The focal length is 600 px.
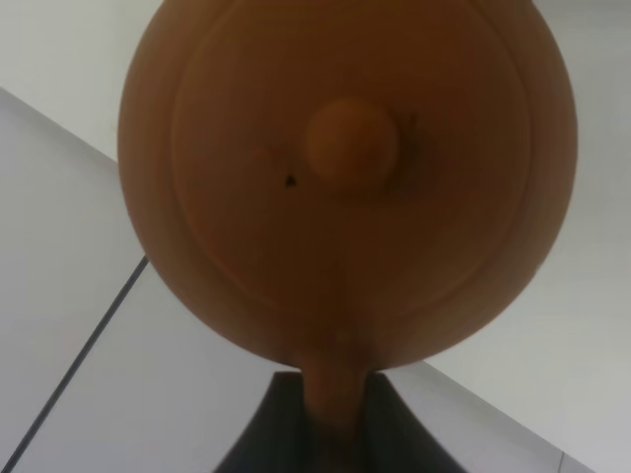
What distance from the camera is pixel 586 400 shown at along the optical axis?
370 mm

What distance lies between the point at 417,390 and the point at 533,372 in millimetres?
75

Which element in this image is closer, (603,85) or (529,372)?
(603,85)

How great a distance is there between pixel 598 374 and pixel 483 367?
0.068 m

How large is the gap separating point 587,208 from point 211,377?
0.246 meters

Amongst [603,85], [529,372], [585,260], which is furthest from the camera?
[529,372]

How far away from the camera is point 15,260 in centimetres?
34.3

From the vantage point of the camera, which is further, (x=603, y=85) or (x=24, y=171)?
(x=24, y=171)

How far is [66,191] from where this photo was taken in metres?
0.346

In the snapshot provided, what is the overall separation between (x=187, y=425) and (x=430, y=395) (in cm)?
16.0

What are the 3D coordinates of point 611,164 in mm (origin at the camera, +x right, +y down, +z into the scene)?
(110, -26, 223)

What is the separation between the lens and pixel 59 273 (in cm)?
35.0

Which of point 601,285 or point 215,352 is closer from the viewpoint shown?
point 601,285

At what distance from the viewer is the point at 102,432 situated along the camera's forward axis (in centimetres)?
36.7

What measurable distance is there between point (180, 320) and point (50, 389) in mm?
83

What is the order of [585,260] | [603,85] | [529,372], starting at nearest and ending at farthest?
1. [603,85]
2. [585,260]
3. [529,372]

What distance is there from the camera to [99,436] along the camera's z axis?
1.203ft

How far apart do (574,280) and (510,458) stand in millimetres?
182

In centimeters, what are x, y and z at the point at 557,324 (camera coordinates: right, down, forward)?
(13.1, 4.9, 32.5)

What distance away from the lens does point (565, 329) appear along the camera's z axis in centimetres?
32.6

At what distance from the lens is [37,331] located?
1.146ft

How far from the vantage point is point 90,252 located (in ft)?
1.165

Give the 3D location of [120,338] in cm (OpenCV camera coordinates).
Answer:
(-11.8, 6.4, 36.7)
